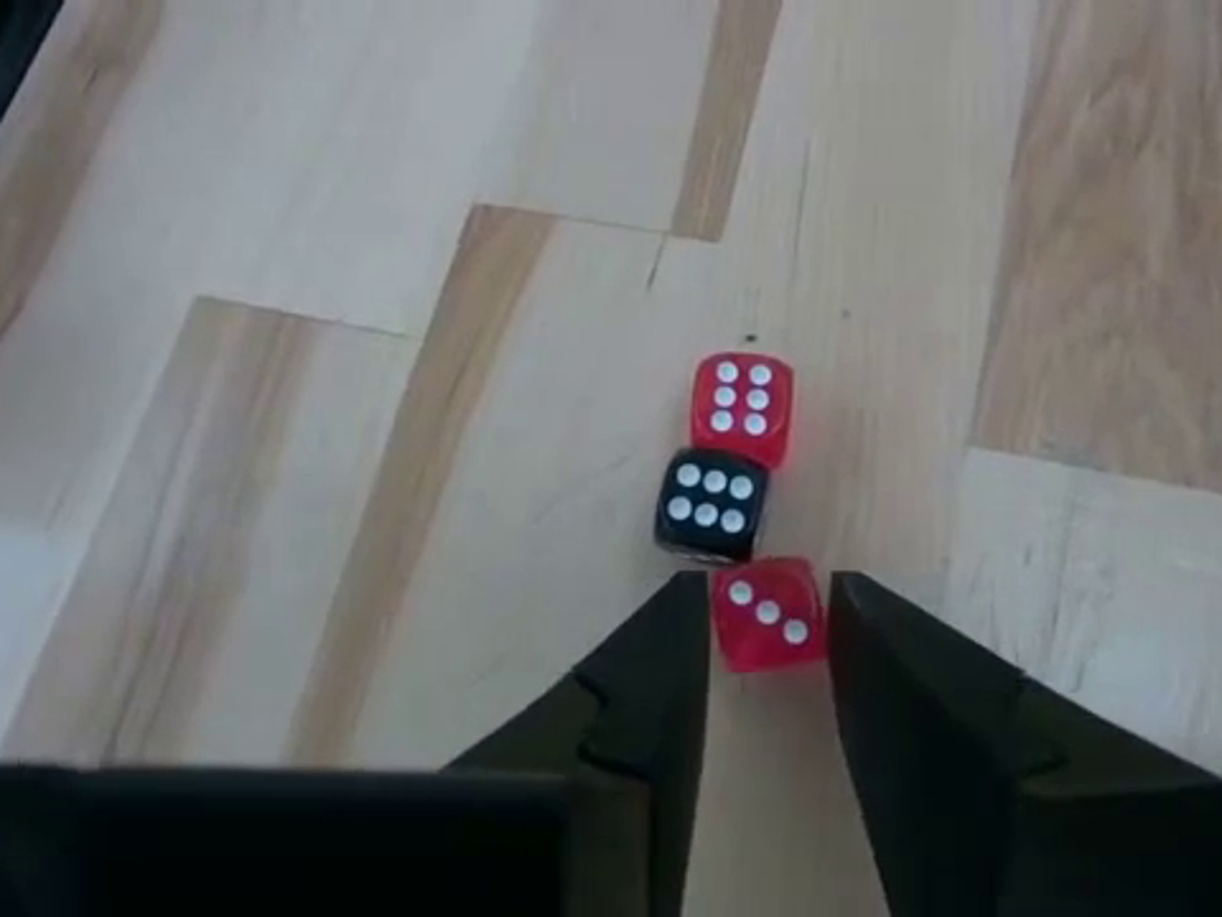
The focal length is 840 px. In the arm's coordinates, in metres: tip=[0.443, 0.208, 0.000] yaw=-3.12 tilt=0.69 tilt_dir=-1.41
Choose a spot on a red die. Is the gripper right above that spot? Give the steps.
Red die: at (742, 403)
Going straight down, the gripper lands at: (778, 606)
Gap right in the image ≈ -0.004 m
Gap up in the image ≈ 0.027 m
Image right, in the arm's axes = (cos(yaw), sin(yaw)) = (cos(-3.12), sin(-3.12)) = (-1.000, -0.022)
Image up, in the arm's axes = (-sin(yaw), cos(yaw)) = (0.022, -1.000)
Move = gap right × image right + gap up × image up = -0.004 × (-1.000, -0.022) + 0.027 × (0.022, -1.000) = (0.005, -0.027) m
Goal = tip + move = (0.443, 0.208) + (0.005, -0.027) = (0.448, 0.181) m
Distance to move = √(0.005² + (-0.027)²) = 0.027 m
Lined up (within 0.02 m)? 0.027 ≥ 0.02, so no
